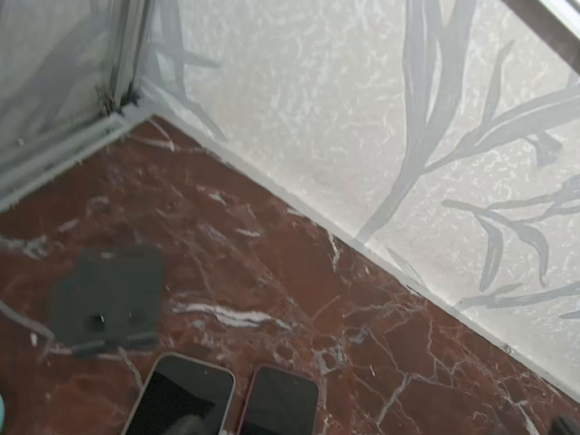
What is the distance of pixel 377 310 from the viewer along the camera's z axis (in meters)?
0.513

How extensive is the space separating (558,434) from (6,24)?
509 mm

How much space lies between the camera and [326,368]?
433 mm

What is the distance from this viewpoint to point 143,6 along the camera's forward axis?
1.651 ft

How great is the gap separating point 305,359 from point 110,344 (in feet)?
0.611

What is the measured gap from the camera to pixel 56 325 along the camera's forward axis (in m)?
0.369

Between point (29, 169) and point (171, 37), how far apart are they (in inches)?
8.66

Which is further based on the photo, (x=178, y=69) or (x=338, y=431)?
(x=178, y=69)

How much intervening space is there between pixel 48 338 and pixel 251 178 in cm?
30.3

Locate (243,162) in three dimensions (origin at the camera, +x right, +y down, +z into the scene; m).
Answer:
(-0.061, -0.075, 0.594)

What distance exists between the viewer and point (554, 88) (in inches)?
14.97

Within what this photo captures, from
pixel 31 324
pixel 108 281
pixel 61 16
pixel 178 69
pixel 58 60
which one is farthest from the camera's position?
pixel 178 69

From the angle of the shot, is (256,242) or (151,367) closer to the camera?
(151,367)

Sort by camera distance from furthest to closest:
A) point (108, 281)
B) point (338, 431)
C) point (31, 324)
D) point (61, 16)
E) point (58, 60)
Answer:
point (58, 60)
point (61, 16)
point (338, 431)
point (31, 324)
point (108, 281)

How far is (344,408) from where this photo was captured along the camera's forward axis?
0.412 metres

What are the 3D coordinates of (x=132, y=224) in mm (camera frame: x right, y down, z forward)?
(-159, 8, 452)

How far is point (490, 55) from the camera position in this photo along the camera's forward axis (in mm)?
393

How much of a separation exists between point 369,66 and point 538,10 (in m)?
0.192

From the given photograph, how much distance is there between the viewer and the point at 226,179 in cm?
54.6

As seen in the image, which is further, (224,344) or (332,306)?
(332,306)

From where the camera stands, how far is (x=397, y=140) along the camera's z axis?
1.615 ft

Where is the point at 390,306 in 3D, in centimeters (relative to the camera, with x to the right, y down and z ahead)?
(14.7, 12.0, 52.6)

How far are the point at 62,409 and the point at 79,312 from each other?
71 millimetres
